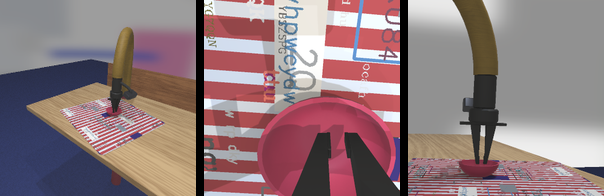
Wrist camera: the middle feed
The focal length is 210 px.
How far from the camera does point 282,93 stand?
14.9 centimetres

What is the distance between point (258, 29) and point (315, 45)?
0.036m

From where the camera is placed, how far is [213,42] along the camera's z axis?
0.139m

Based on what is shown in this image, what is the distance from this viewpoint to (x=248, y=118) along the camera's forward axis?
15.9 centimetres

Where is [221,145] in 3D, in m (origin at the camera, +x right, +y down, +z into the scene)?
(-0.061, 0.036, 0.170)

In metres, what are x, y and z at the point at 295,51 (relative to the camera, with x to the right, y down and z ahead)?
(-0.004, -0.030, 0.137)

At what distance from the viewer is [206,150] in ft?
0.566

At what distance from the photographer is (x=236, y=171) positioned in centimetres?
17.8

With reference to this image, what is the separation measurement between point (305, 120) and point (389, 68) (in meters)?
0.068

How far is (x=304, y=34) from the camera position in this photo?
13.2 cm

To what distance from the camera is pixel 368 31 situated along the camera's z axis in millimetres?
128

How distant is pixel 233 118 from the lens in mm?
160

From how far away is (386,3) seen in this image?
0.120 meters

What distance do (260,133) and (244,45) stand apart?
6.4 cm

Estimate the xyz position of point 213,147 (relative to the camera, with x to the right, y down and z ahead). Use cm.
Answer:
(-6.8, 3.8, 17.1)
